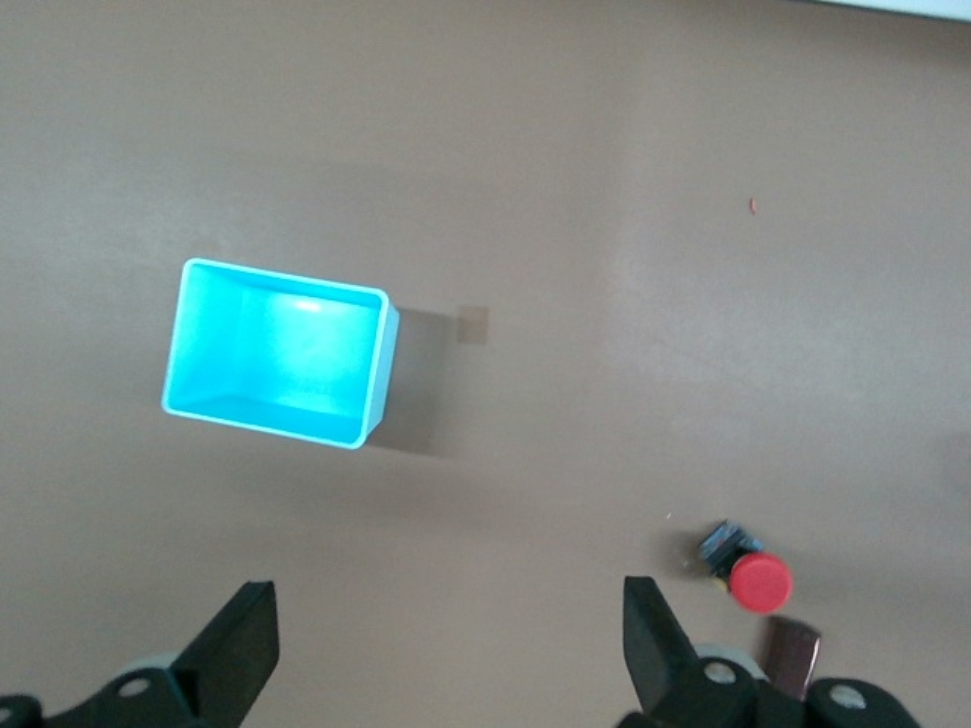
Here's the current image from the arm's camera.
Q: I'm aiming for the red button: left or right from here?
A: right
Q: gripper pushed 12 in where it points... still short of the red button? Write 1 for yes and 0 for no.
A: 0
